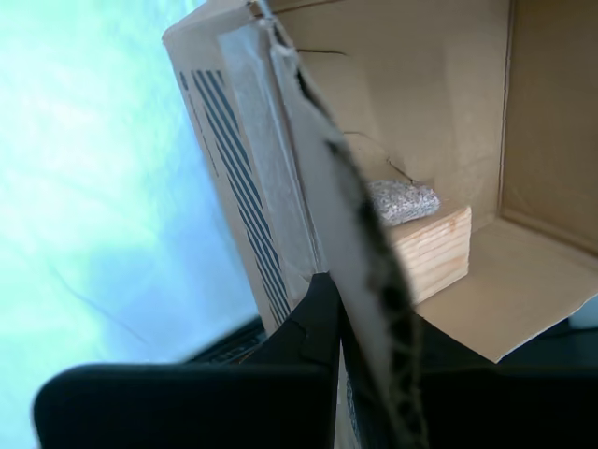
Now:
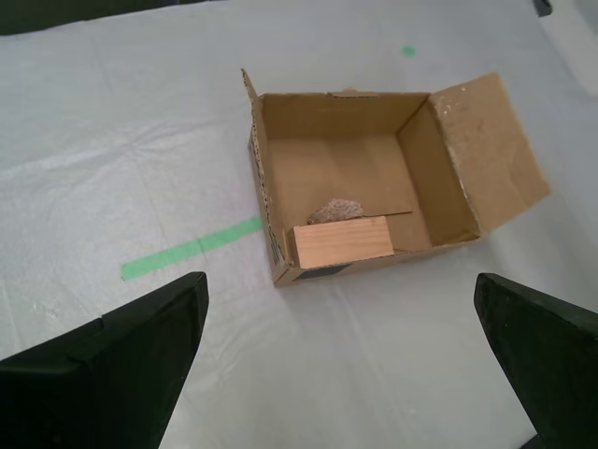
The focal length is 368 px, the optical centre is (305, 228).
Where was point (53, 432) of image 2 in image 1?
on the gripper
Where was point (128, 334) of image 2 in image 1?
on the gripper
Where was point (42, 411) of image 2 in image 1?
on the gripper
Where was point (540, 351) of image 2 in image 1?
on the gripper
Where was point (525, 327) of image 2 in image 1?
on the gripper
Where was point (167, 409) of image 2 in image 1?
on the gripper
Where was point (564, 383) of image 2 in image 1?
on the gripper
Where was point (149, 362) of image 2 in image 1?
on the gripper
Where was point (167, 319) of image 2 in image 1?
on the gripper
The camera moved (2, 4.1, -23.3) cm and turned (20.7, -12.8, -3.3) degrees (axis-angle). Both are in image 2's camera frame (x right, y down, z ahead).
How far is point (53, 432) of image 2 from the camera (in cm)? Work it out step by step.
Match in image 1: it moves with the camera, so can't triangulate
Estimated depth ≈ 5.1 cm
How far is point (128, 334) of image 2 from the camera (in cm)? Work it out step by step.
Match in image 1: it moves with the camera, so can't triangulate
Estimated depth ≈ 6.7 cm
